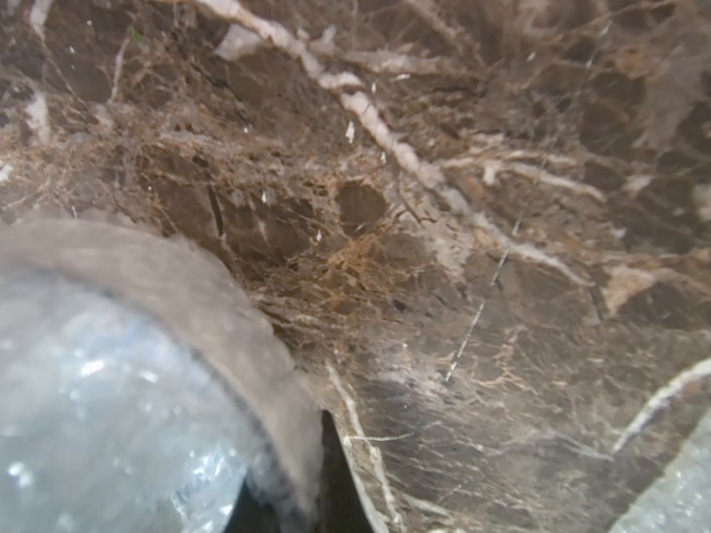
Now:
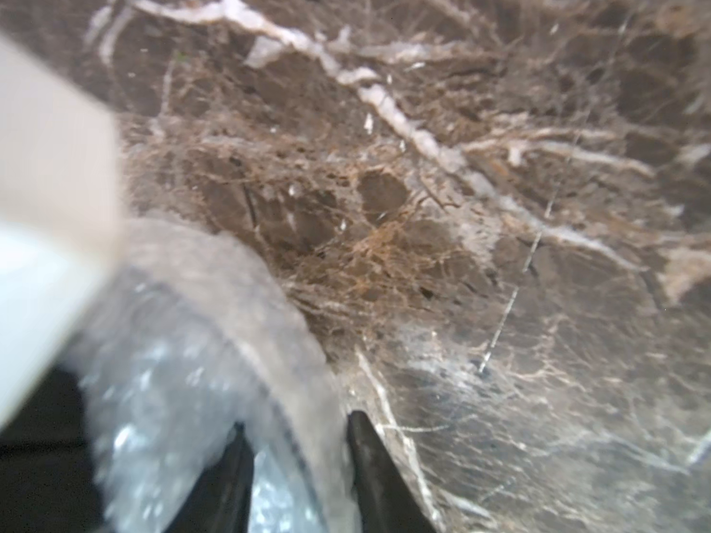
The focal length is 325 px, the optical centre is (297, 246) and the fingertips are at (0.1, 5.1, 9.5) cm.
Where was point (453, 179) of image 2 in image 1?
[431, 194]
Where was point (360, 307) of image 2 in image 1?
[333, 320]
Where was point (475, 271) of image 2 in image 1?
[447, 284]
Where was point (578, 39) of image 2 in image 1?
[551, 68]
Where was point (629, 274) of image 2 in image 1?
[579, 288]
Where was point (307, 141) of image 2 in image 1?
[283, 145]
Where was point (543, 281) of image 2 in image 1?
[507, 295]
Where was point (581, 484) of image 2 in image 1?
[528, 477]
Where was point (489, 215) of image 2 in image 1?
[463, 231]
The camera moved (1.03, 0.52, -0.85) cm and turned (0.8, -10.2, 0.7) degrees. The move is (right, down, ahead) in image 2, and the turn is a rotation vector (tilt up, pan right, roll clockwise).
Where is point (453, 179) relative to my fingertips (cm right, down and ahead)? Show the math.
Match in image 1: (431, 194)
Lens distortion: small
Without the rotation = (431, 194) rotated by (-0.8, 10.2, -0.7) degrees = (504, 192)
Parallax in x = 504 - 453 = 51 px
Pixels from centre = 504 - 297 = 207 px
Depth = (focal length * move right - pixels from centre * move ahead) / parallax = (325 * 1.03 - 207 * (-0.85)) / 51 = (334.75 - (-175.95)) / 51 = 510.7 / 51 = 10.0 cm
Right of the camera ≈ 4.8 cm
Down from the camera ≈ -1.9 cm
From the fingertips = (right, down, depth) - fingertips = (4.8, -1.9, 10.0) - (0.1, 5.1, 9.5) = (4.7, -7.0, 0.5) cm
Is that point where the fingertips would close? no
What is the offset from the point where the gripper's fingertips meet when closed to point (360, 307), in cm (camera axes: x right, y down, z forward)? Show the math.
Match in image 1: (333, 320)
Lens distortion: small
Without the rotation = (333, 320) rotated by (-0.8, 10.2, -0.7) degrees = (395, 327)
Parallax in x = 395 - 360 = 35 px
Pixels from centre = 395 - 297 = 98 px
Depth = (focal length * move right - pixels from centre * move ahead) / parallax = (325 * 1.03 - 98 * (-0.85)) / 35 = (334.75 - (-83.3)) / 35 = 418.05 / 35 = 11.9 cm
Right of the camera = (x - centre x) * depth / focal length = (360 - 297) * 11.9 / 325 = 2.3 cm
Down from the camera = (y - centre y) * depth / focal length = (307 - 246) * 11.9 / 325 = 2.2 cm
From the fingertips = (right, down, depth) - fingertips = (2.3, 2.2, 11.9) - (0.1, 5.1, 9.5) = (2.2, -2.9, 2.4) cm
Is that point where the fingertips would close? no
